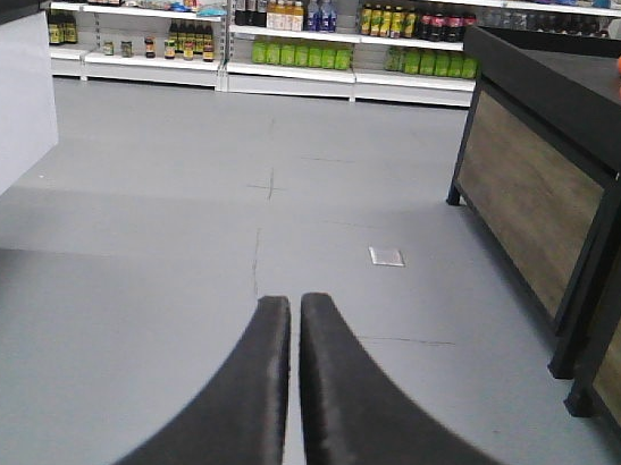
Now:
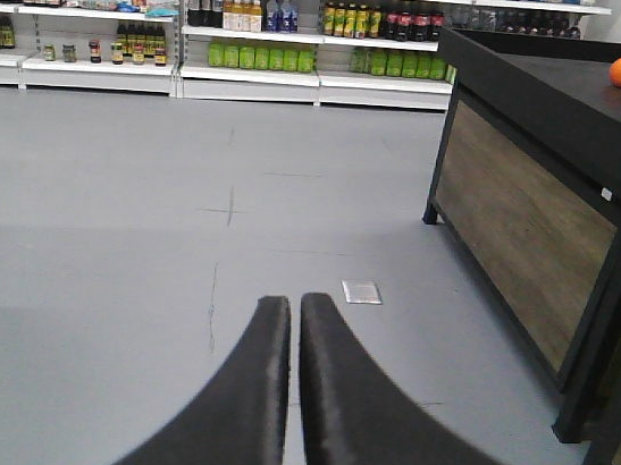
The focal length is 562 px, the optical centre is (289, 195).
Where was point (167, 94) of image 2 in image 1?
[213, 88]
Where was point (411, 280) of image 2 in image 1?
[432, 249]
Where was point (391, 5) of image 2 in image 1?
[425, 7]
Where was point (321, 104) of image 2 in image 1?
[356, 100]
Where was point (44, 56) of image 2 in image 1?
[104, 51]
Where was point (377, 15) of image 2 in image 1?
[412, 16]
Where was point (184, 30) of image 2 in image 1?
[230, 28]
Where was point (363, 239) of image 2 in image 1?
[390, 215]
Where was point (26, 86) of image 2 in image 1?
[87, 78]
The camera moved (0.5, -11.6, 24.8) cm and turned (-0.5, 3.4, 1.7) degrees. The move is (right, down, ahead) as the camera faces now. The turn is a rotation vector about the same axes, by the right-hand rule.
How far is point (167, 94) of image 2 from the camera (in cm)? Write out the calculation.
In image 1: (213, 88)
Lens distortion: small
Corrected for the turn = (213, 88) rotated by (0.5, -3.4, -1.7) degrees = (175, 85)
Disparity in y = 85 - 94 = -9 px, too small to triangulate
Depth by eye ≈ 365.7 cm
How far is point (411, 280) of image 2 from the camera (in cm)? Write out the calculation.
In image 1: (432, 249)
Lens distortion: small
Corrected for the turn = (432, 249) rotated by (0.5, -3.4, -1.7) degrees = (398, 240)
Disparity in y = 240 - 280 = -40 px
Pixels from centre = 240 - 195 = 45 px
Depth = (focal length · move down - pixels from centre · move ahead) / disparity = (562 · (-11.6) - 45 · 24.8) / (-40) = (-6519.2 - 1116) / (-40) = -7635.2 / (-40) = 190.9 cm
